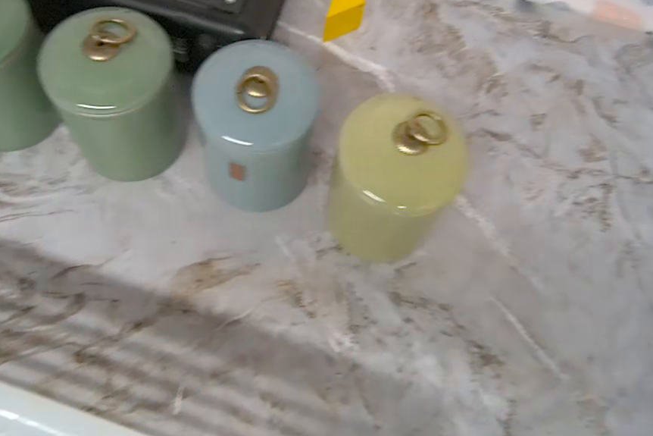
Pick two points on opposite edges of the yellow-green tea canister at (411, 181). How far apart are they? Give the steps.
True size ~ 7.4 cm
Edges: (334, 167), (459, 191)
Size in the image = sqrt((459 - 334)**2 + (191 - 167)**2) = 127 px
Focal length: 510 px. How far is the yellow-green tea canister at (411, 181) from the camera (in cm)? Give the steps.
Depth = focal length * true size / size in the image = 510 * 7.4 / 127 = 29.7 cm
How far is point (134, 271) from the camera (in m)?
0.347
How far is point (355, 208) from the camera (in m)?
0.314
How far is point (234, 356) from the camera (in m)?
0.330
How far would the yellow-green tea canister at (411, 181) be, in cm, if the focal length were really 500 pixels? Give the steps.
Depth = focal length * true size / size in the image = 500 * 7.4 / 127 = 29.1 cm
